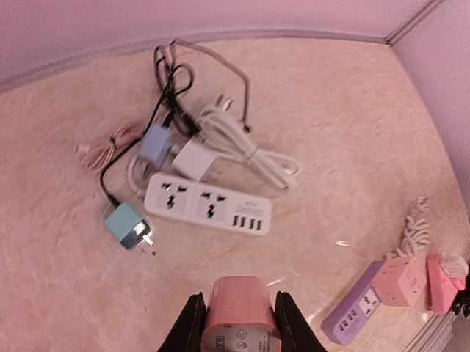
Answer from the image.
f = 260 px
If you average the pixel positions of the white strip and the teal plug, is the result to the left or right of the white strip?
Left.
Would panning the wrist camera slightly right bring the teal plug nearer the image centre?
No.
